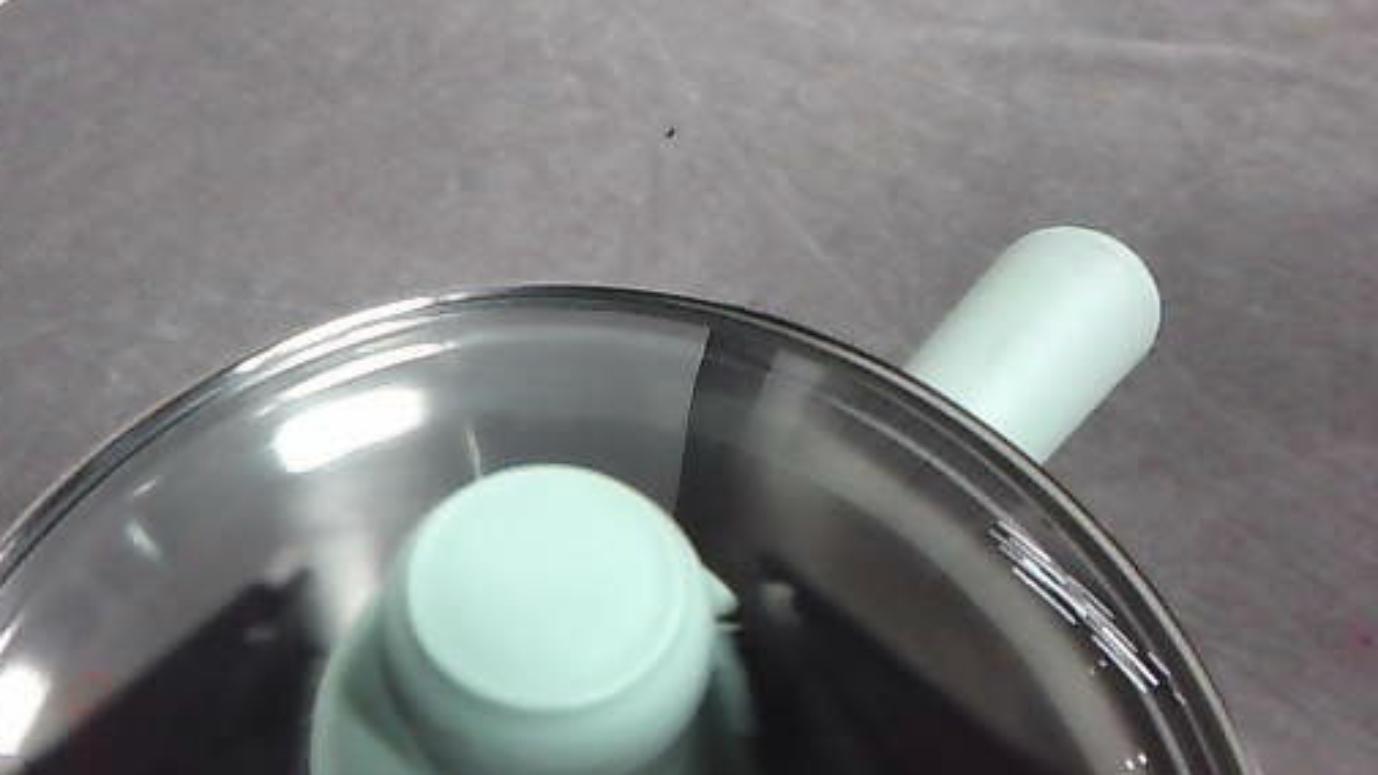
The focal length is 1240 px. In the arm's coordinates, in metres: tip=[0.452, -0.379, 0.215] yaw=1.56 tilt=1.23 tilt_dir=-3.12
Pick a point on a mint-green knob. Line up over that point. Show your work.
Mint-green knob: at (547, 626)
Spot straight below the gripper: (535, 599)
Error right in the picture: about 0.001 m
Error up in the picture: about -0.010 m
Picture right, in the arm's axes = (cos(yaw), sin(yaw)) = (cos(1.56), sin(1.56)) = (0.011, 1.000)
Picture up, in the arm's axes = (-sin(yaw), cos(yaw)) = (-1.000, 0.011)
Move = error right * picture right + error up * picture up = 0.001 * (0.011, 1.000) + (-0.010) * (-1.000, 0.011) = (0.010, 0.001) m
Goal = tip + move = (0.452, -0.379) + (0.010, 0.001) = (0.462, -0.378) m
Length of the move = sqrt(0.010^2 + 0.001^2) = 0.010 m
Lined up before the move (within 0.02 m)? 0.010 < 0.02, so yes
